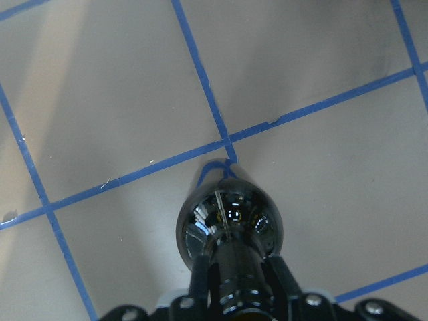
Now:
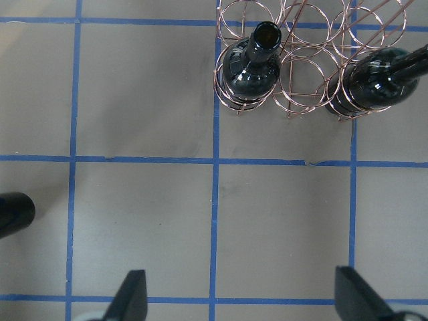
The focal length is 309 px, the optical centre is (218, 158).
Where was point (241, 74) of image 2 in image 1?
out of view
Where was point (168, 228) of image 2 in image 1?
[385, 182]
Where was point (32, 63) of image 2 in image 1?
[123, 37]
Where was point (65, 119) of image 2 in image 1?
[197, 93]
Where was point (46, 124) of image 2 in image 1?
[175, 110]
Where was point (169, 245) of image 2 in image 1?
[395, 203]
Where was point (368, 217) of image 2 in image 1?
out of view
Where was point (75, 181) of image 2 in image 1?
[241, 168]
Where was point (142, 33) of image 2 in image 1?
out of view
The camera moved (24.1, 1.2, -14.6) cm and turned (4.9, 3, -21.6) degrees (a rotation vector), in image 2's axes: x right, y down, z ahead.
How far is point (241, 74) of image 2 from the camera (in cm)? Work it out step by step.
In image 1: out of view, so can't triangulate
Estimated depth ≈ 35.9 cm
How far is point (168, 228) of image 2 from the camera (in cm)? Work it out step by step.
In image 1: (385, 182)
Lens distortion: small
Without the rotation = (385, 182) rotated by (-4.9, -3, 21.6) degrees = (343, 264)
Disparity in x = 343 - 168 = 175 px
Pixels from centre = 343 - 218 = 125 px
Depth = (focal length · move right - pixels from centre · move ahead) / disparity = (309 · 24.1 - 125 · (-14.6)) / 175 = (7446.9 - (-1825)) / 175 = 9271.9 / 175 = 53.0 cm
